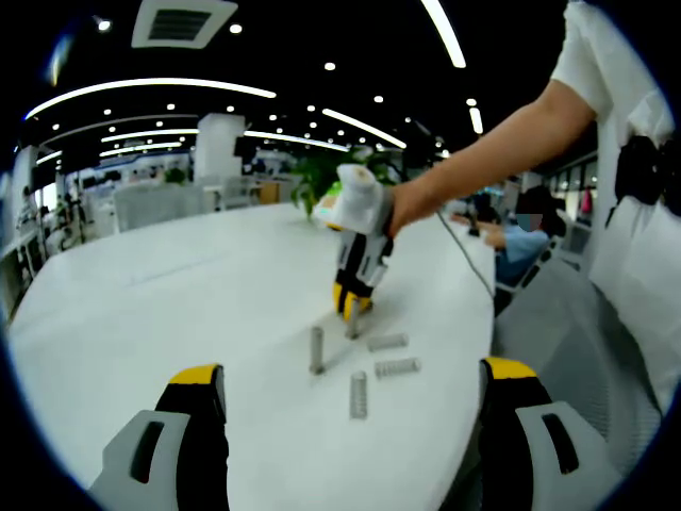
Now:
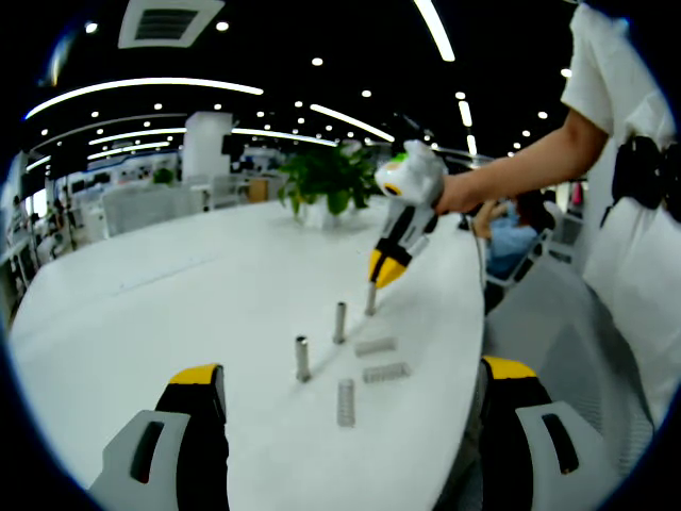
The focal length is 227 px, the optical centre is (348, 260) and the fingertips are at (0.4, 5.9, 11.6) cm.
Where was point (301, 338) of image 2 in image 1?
[316, 329]
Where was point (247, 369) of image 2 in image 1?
[256, 364]
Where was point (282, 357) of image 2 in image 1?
[294, 351]
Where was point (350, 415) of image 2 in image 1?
[363, 408]
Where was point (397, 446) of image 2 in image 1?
[408, 439]
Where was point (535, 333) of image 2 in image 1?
[542, 333]
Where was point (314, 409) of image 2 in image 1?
[326, 401]
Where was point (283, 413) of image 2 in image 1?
[295, 405]
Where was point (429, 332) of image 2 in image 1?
[439, 330]
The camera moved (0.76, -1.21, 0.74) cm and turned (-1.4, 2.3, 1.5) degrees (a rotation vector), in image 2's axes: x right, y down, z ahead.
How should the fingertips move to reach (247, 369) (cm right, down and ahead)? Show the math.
Same point in image 1: (256, 364)
Lens distortion: too large to triangulate
Depth ≈ 21.6 cm
Right of the camera ≈ -11.4 cm
Down from the camera ≈ 12.4 cm
Offset = (right, down, depth) - fingertips = (-11.4, 12.4, 21.6) - (0.4, 5.9, 11.6) = (-11.8, 6.5, 10.0) cm
Would the fingertips close on that exact spot? no
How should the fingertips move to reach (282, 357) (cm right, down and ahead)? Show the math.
Same point in image 1: (294, 351)
Lens distortion: too large to triangulate
Depth ≈ 24.5 cm
Right of the camera ≈ -7.9 cm
Down from the camera ≈ 11.6 cm
Offset = (right, down, depth) - fingertips = (-7.9, 11.6, 24.5) - (0.4, 5.9, 11.6) = (-8.3, 5.7, 12.9) cm
Would the fingertips close on that exact spot? no
